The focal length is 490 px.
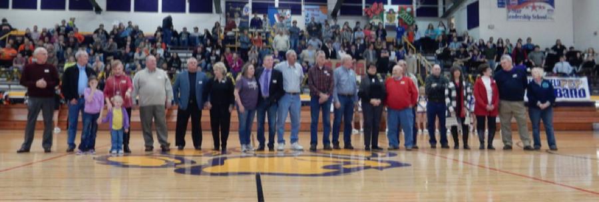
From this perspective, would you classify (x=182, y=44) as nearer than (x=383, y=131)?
No

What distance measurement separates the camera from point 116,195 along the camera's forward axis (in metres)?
3.56

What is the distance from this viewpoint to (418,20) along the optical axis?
2708cm

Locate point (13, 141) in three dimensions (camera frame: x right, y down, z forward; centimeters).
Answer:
(-551, 79, 935)

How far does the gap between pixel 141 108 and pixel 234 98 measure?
1.44m

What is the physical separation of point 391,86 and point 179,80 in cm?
344

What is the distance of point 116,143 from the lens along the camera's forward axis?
7.01m

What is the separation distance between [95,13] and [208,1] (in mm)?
5886

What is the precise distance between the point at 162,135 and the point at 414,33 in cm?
1818

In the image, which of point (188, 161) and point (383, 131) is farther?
point (383, 131)

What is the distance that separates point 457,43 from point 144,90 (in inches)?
654

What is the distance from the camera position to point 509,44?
69.4 ft

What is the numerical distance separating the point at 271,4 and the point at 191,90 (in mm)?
18828

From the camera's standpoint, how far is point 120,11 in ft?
83.7

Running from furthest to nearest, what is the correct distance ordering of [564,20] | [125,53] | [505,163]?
[564,20], [125,53], [505,163]

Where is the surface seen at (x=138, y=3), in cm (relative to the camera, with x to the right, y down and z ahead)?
(-845, -513, 2552)

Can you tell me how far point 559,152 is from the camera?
291 inches

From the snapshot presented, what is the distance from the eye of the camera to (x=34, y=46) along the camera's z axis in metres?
19.0

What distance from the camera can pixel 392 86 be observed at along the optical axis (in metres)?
7.93

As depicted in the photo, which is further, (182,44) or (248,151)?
(182,44)

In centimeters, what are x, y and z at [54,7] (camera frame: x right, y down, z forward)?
(-1276, -487, 2525)

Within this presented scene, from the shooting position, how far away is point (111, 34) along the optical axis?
65.6 feet

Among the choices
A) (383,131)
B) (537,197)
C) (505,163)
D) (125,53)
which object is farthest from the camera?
(125,53)
